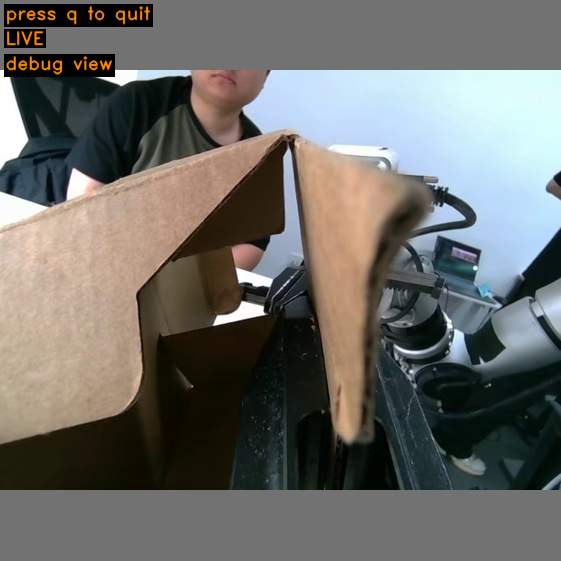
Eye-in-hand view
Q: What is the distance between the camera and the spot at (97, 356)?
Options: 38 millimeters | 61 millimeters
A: 61 millimeters
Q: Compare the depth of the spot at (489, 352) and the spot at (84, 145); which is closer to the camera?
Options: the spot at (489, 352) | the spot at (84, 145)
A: the spot at (489, 352)
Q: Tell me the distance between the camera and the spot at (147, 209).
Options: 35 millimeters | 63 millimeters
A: 63 millimeters
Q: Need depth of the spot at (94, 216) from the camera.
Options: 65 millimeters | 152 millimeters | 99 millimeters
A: 65 millimeters
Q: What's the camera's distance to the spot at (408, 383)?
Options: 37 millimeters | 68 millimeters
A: 68 millimeters
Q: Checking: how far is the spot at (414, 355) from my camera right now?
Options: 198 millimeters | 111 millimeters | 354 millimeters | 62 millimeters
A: 354 millimeters
